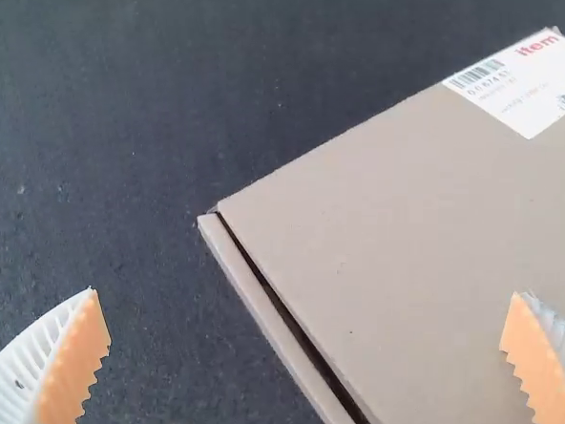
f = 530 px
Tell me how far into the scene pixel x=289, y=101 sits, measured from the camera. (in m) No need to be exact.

0.27 m

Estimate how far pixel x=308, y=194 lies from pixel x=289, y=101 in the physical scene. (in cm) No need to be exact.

12 cm

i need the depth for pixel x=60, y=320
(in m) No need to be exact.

0.11 m

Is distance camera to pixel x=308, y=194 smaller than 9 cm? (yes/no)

No

